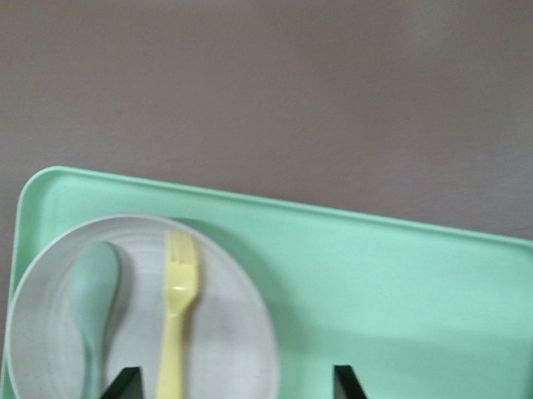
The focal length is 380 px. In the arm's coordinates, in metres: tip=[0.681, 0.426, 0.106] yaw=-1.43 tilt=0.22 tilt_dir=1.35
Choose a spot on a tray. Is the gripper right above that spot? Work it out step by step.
Tray: pixel (451, 321)
Spot straight below the gripper: (276, 319)
Error right in the picture ≈ 0.113 m
Error up in the picture ≈ 0.001 m
Picture right, in the arm's axes = (cos(yaw), sin(yaw)) = (cos(-1.43), sin(-1.43)) = (0.140, -0.990)
Picture up, in the arm's axes = (-sin(yaw), cos(yaw)) = (0.990, 0.140)
Move = error right × picture right + error up × picture up = 0.113 × (0.140, -0.990) + 0.001 × (0.990, 0.140) = (0.017, -0.112) m
New position = tip + move = (0.681, 0.426) + (0.017, -0.112) = (0.698, 0.314) m
Length of the move = √(0.017² + (-0.112)²) = 0.113 m
Lined up (within 0.02 m)? 0.113 ≥ 0.02, so no
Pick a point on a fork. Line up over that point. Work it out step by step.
Fork: pixel (180, 254)
Spot straight below the gripper: (276, 319)
Error right in the picture ≈ -0.062 m
Error up in the picture ≈ 0.046 m
Picture right, in the arm's axes = (cos(yaw), sin(yaw)) = (cos(-1.43), sin(-1.43)) = (0.140, -0.990)
Picture up, in the arm's axes = (-sin(yaw), cos(yaw)) = (0.990, 0.140)
Move = error right × picture right + error up × picture up = -0.062 × (0.140, -0.990) + 0.046 × (0.990, 0.140) = (0.037, 0.068) m
New position = tip + move = (0.681, 0.426) + (0.037, 0.068) = (0.718, 0.494) m
Length of the move = √(0.037² + 0.068²) = 0.077 m
Lined up before the move (within 0.02 m)? 0.077 ≥ 0.02, so no
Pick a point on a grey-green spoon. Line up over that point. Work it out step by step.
Grey-green spoon: pixel (97, 266)
Spot straight below the gripper: (276, 319)
Error right in the picture ≈ -0.121 m
Error up in the picture ≈ 0.038 m
Picture right, in the arm's axes = (cos(yaw), sin(yaw)) = (cos(-1.43), sin(-1.43)) = (0.140, -0.990)
Picture up, in the arm's axes = (-sin(yaw), cos(yaw)) = (0.990, 0.140)
Move = error right × picture right + error up × picture up = -0.121 × (0.140, -0.990) + 0.038 × (0.990, 0.140) = (0.021, 0.125) m
New position = tip + move = (0.681, 0.426) + (0.021, 0.125) = (0.702, 0.551) m
Length of the move = √(0.021² + 0.125²) = 0.127 m
Lined up before the move (within 0.02 m)? 0.127 ≥ 0.02, so no
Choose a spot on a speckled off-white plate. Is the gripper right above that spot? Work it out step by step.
Speckled off-white plate: pixel (231, 390)
Spot straight below the gripper: (276, 319)
Error right in the picture ≈ -0.032 m
Error up in the picture ≈ -0.052 m
Picture right, in the arm's axes = (cos(yaw), sin(yaw)) = (cos(-1.43), sin(-1.43)) = (0.140, -0.990)
Picture up, in the arm's axes = (-sin(yaw), cos(yaw)) = (0.990, 0.140)
Move = error right × picture right + error up × picture up = -0.032 × (0.140, -0.990) + (-0.052) × (0.990, 0.140) = (-0.056, 0.024) m
New position = tip + move = (0.681, 0.426) + (-0.056, 0.024) = (0.625, 0.450) m
Length of the move = √((-0.056)² + 0.024²) = 0.061 m
Lined up (within 0.02 m)? 0.061 ≥ 0.02, so no
